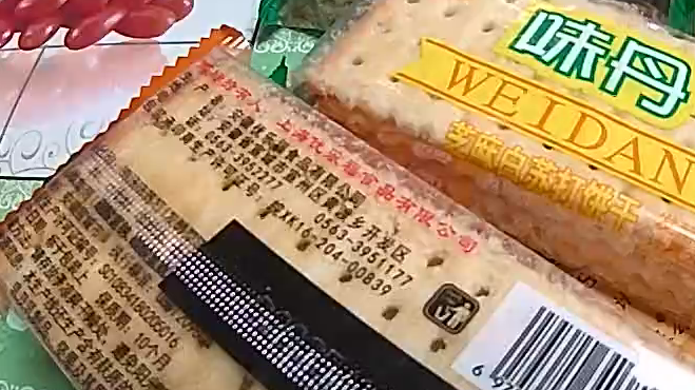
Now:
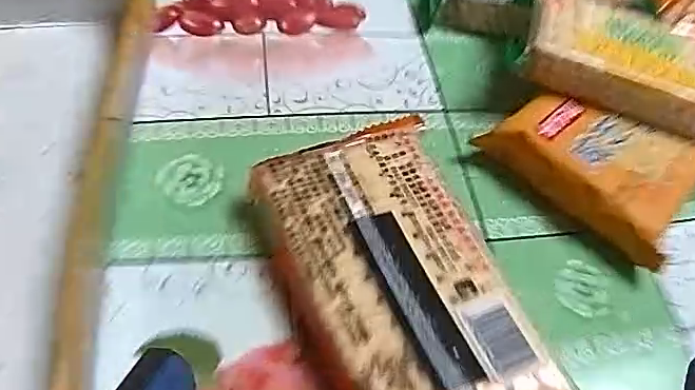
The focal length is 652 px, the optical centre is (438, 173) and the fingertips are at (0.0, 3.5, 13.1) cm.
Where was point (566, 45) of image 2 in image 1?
[382, 72]
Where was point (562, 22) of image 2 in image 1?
[410, 24]
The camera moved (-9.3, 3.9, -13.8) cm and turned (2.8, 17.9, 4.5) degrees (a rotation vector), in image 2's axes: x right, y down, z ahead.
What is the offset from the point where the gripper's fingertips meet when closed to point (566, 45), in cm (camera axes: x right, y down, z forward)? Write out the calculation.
Same point in image 1: (382, 72)
Lens distortion: small
With the camera's turn undone = (382, 72) rotated by (-2.8, -17.9, -4.5) degrees = (158, 111)
Disparity in x = 158 - 566 = -408 px
Pixels from centre = 158 - 438 = -280 px
Depth = (focal length · move right - pixels from centre · move ahead) / disparity = (652 · (-9.3) - (-280) · (-13.8)) / (-408) = (-6063.6 - 3864) / (-408) = -9927.6 / (-408) = 24.3 cm
Right of the camera ≈ 4.9 cm
Down from the camera ≈ -4.9 cm
Offset = (right, down, depth) - fingertips = (4.9, -4.9, 24.3) - (0.0, 3.5, 13.1) = (4.9, -8.4, 11.2) cm
Is that point where the fingertips would close? no
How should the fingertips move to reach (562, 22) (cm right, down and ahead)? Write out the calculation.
Same point in image 1: (410, 24)
Lens distortion: small
With the camera's turn undone = (410, 24) rotated by (-2.8, -17.9, -4.5) degrees = (186, 60)
Disparity in x = 186 - 562 = -376 px
Pixels from centre = 186 - 438 = -252 px
Depth = (focal length · move right - pixels from centre · move ahead) / disparity = (652 · (-9.3) - (-252) · (-13.8)) / (-376) = (-6063.6 - 3477.6) / (-376) = -9541.2 / (-376) = 25.4 cm
Right of the camera ≈ 5.0 cm
Down from the camera ≈ -6.1 cm
Offset = (right, down, depth) - fingertips = (5.0, -6.1, 25.4) - (0.0, 3.5, 13.1) = (5.0, -9.6, 12.3) cm
Is that point where the fingertips would close? no
